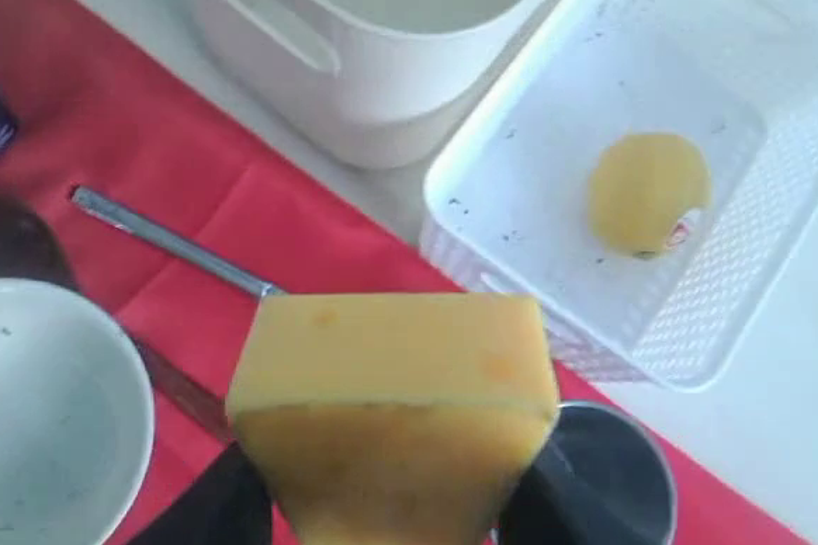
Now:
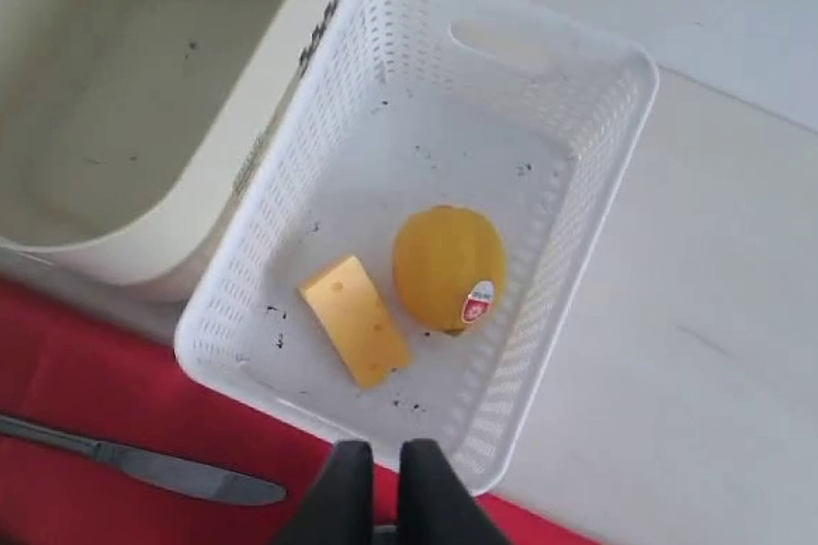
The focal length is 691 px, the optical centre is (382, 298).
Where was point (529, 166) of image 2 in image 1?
[723, 126]
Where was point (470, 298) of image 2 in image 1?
[679, 223]
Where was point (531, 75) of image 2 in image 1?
[767, 32]
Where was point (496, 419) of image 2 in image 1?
[692, 339]
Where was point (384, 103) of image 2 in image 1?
[597, 34]
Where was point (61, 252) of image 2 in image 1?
[394, 46]
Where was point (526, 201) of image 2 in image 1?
[715, 158]
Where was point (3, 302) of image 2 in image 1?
[202, 129]
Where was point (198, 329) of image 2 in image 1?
[439, 180]
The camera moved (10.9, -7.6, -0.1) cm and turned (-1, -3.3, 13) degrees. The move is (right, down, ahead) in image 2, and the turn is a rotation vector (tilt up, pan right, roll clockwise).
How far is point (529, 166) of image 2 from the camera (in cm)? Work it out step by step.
In image 1: (723, 126)
Lens distortion: small
Without the rotation = (723, 126) rotated by (1, 3.3, -13) degrees = (725, 28)
Disparity in x = 725 - 529 = 196 px
Pixels from centre = 725 - 382 = 343 px
Depth = (focal length × move right - pixels from centre × move ahead) / disparity = (691 × 10.9 - 343 × (-0.1)) / 196 = (7531.9 - (-34.3)) / 196 = 7566.2 / 196 = 38.6 cm
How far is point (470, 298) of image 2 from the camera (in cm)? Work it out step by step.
In image 1: (679, 223)
Lens distortion: small
Without the rotation = (679, 223) rotated by (1, 3.3, -13) degrees = (701, 137)
Disparity in x = 701 - 470 = 231 px
Pixels from centre = 701 - 382 = 319 px
Depth = (focal length × move right - pixels from centre × move ahead) / disparity = (691 × 10.9 - 319 × (-0.1)) / 231 = (7531.9 - (-31.9)) / 231 = 7563.8 / 231 = 32.7 cm
